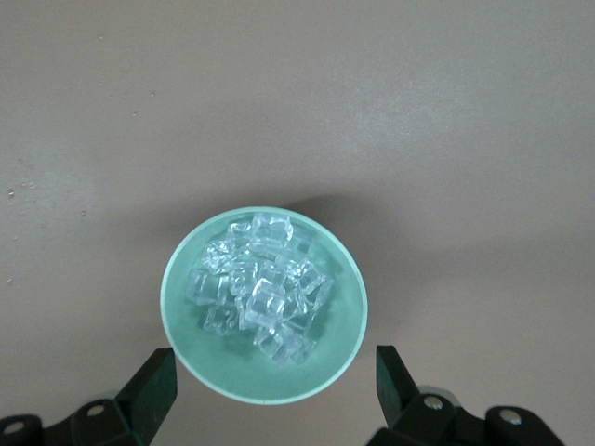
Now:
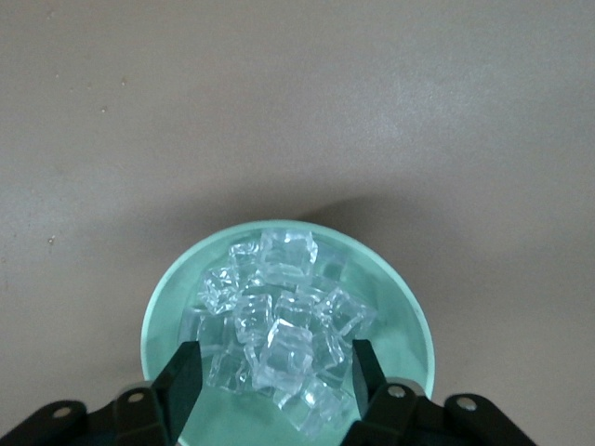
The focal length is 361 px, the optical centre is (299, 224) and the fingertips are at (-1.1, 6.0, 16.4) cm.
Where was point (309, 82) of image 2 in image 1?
[295, 107]
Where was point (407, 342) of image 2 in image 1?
[352, 303]
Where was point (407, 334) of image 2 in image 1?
[352, 297]
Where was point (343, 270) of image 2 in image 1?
[311, 248]
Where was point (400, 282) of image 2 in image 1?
[350, 259]
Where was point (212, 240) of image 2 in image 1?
[215, 219]
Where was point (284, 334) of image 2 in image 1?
[265, 290]
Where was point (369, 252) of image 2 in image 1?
[330, 235]
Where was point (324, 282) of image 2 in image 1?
[296, 255]
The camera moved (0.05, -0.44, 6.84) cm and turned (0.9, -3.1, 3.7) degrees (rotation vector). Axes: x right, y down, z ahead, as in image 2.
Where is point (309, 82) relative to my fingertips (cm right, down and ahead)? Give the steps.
Match in image 1: (295, 107)
Lens distortion: small
With the camera's turn undone = (295, 107) rotated by (-0.9, 3.1, -3.7) degrees = (307, 113)
Shift in y = 113 − 82 = 31 px
Pixels from centre = 113 − 224 = -111 px
Depth = (focal length × move down − pixels from centre × move ahead) ÷ shift = (361 × (-0.44) − (-111) × 6.84) ÷ 31 = (-158.84 − (-759.24)) ÷ 31 = 600.4 ÷ 31 = 19.4 cm
Right of the camera = (x − centre x) × depth ÷ focal length = (309 − 299) × 19.4 ÷ 361 = 0.5 cm
Down from the camera = (y − centre y) × depth ÷ focal length = (82 − 224) × 19.4 ÷ 361 = -7.6 cm
Offset = (right, down, depth) − fingertips = (0.5, -7.6, 19.4) − (-1.1, 6.0, 16.4) = (1.6, -13.6, 3.0) cm
Is that point where the fingertips would close? no
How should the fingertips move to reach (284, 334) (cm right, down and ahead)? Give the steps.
Match in image 1: (265, 290)
Lens distortion: small
With the camera's turn undone = (265, 290) rotated by (-0.9, 3.1, -3.7) degrees = (289, 297)
Shift in y = 297 − 334 = -37 px
Pixels from centre = 297 − 224 = 73 px
Depth = (focal length × move down − pixels from centre × move ahead) ÷ shift = (361 × (-0.44) − 73 × 6.84) ÷ (-37) = (-158.84 − 499.32) ÷ (-37) = -658.16 ÷ (-37) = 17.8 cm
Right of the camera = (x − centre x) × depth ÷ focal length = (284 − 299) × 17.8 ÷ 361 = -0.7 cm
Down from the camera = (y − centre y) × depth ÷ focal length = (334 − 224) × 17.8 ÷ 361 = 5.4 cm
Offset = (right, down, depth) − fingertips = (-0.7, 5.4, 17.8) − (-1.1, 6.0, 16.4) = (0.4, -0.6, 1.4) cm
Is that point where the fingertips would close? maybe
